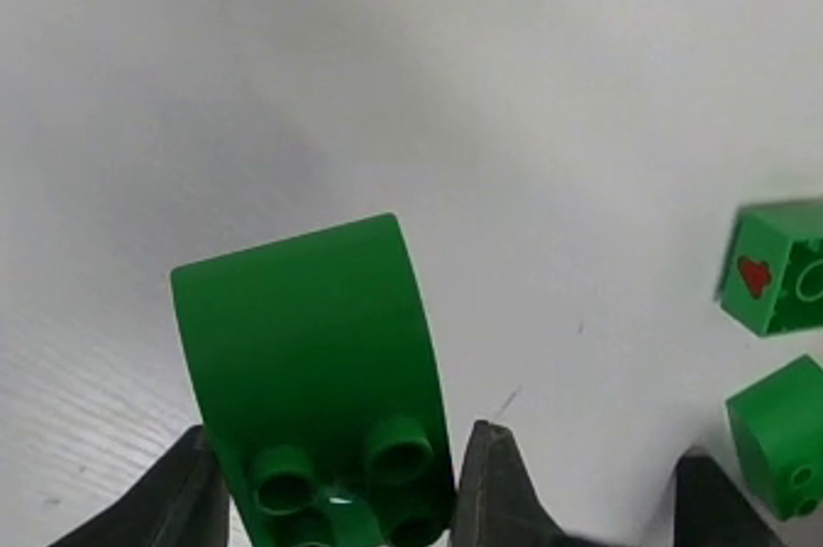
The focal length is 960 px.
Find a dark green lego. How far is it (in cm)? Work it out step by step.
Pixel: (301, 328)
Edge pixels: (207, 431), (437, 373)
Span in the image = √((437 - 207)² + (431 - 373)²) = 237 px
True span ≈ 3.2 cm
Depth = focal length × true span / span in the image = 960 × 3.2 / 237 = 13.0 cm
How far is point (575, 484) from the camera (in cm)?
31.2
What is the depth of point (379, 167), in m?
0.233
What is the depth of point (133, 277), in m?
0.228
